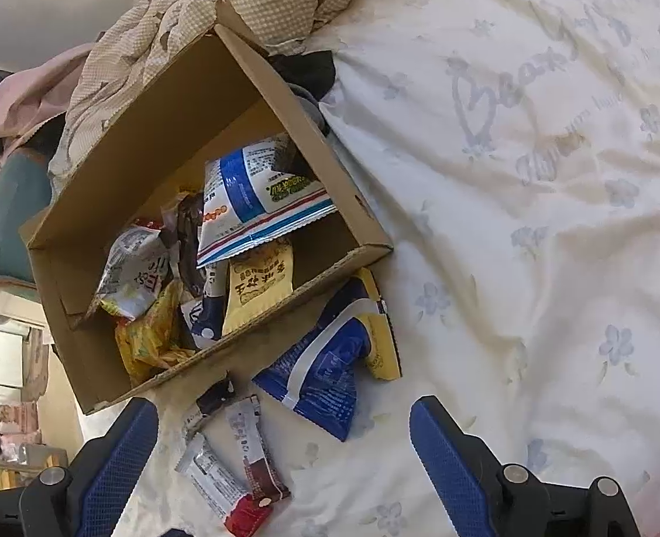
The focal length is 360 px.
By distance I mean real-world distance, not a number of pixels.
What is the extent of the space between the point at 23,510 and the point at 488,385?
212mm

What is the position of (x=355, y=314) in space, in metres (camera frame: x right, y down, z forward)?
(0.015, 0.027, 0.210)

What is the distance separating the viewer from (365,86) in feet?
0.991

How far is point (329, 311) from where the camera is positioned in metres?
0.229

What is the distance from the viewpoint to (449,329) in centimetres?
21.0

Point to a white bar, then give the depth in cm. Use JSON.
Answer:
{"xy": [219, 486], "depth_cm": 25.0}

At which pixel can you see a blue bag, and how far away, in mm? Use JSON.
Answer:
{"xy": [327, 378], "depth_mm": 202}

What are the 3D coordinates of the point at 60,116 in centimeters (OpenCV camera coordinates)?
(-71.2, -44.7, 72.0)

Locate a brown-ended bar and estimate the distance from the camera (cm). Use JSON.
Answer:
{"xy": [254, 451], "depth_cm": 23.5}

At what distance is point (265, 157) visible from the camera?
22.2 centimetres

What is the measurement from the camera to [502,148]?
8.62 inches

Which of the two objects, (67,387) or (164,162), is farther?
(67,387)

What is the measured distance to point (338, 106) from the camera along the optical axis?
31.8 cm

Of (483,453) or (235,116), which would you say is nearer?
(483,453)

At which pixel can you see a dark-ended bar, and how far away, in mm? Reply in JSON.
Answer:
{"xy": [210, 398], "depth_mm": 272}

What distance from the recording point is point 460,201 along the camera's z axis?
0.750 feet

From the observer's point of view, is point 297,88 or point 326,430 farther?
point 297,88

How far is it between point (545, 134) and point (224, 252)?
0.234 m

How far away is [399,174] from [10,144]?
1046 millimetres

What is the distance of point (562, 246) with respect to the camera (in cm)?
16.8

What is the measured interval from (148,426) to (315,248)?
0.182 m
